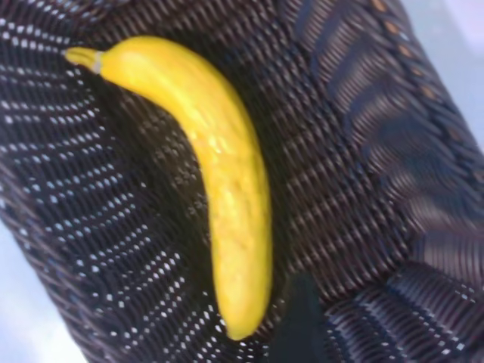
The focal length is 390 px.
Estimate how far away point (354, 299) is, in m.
0.251
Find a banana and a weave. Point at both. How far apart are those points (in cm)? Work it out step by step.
Banana: pixel (228, 190), depth ≈ 22.8 cm
Weave: pixel (363, 190), depth ≈ 25.8 cm
Gap in the image plane ≈ 8.9 cm
Depth gap = 25.8 - 22.8 = 3.0 cm
Total distance = sqrt(gap in the image plane^2 + depth gap^2) = sqrt(8.9^2 + 3.0^2) = 9.4 cm
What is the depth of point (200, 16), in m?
0.264
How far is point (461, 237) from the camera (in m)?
0.197
